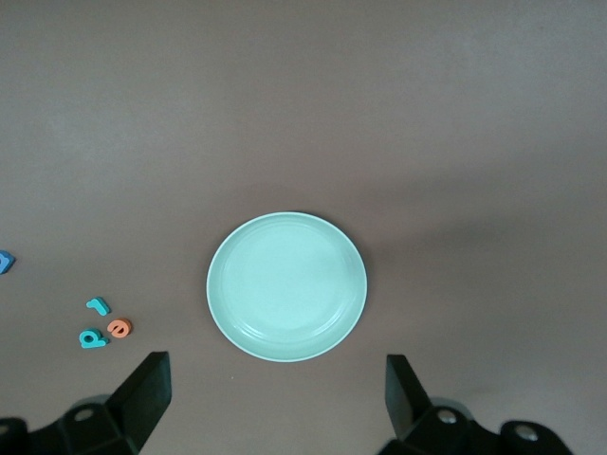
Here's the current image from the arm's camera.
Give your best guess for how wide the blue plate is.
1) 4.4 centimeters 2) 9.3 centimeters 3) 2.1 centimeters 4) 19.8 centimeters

4

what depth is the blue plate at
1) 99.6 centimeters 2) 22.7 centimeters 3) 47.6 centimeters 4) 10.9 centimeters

3

